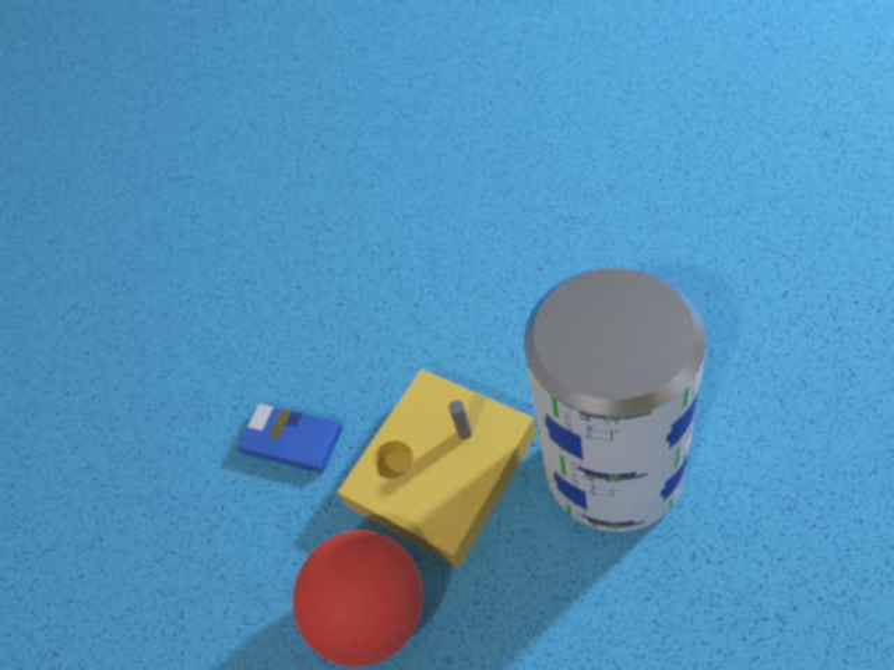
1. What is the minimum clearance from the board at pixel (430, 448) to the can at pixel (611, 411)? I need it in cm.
1 cm
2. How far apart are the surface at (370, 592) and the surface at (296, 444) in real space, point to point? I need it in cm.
12 cm
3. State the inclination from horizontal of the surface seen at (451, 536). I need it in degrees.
1 deg
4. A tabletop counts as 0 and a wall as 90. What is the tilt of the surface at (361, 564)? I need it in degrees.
21 deg
